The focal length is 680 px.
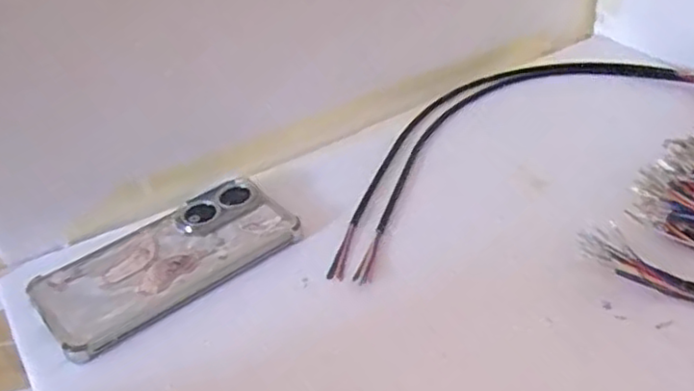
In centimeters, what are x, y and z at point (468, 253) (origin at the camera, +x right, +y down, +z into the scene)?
(7.9, 3.8, 44.1)

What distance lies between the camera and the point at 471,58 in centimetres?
60.7

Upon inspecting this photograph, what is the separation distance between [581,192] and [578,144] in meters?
0.05

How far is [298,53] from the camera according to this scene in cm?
49.9

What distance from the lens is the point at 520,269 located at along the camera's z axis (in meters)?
0.43

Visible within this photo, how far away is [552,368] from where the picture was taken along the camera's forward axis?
0.38 meters

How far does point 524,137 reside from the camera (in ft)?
1.73

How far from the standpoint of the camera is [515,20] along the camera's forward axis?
615 mm

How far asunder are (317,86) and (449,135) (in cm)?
11.2

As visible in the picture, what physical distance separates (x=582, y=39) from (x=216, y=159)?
0.38m

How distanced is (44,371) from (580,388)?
0.30 metres

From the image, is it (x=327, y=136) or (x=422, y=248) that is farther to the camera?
(x=327, y=136)

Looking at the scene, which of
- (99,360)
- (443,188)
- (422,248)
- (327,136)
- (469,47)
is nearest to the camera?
(99,360)

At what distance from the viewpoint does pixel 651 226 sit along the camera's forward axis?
1.453ft

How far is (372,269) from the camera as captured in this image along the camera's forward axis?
0.43 meters

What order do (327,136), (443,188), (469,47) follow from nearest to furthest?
1. (443,188)
2. (327,136)
3. (469,47)

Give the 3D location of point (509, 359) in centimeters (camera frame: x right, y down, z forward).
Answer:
(9.1, 9.2, 38.1)

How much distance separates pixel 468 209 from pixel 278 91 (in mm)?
164

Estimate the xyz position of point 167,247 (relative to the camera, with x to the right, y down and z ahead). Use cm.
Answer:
(-11.7, 3.4, 44.2)

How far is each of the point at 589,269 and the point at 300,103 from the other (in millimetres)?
243

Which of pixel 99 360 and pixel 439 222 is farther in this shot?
pixel 439 222

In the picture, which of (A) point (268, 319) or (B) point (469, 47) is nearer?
(A) point (268, 319)

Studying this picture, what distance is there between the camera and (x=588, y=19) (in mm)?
653
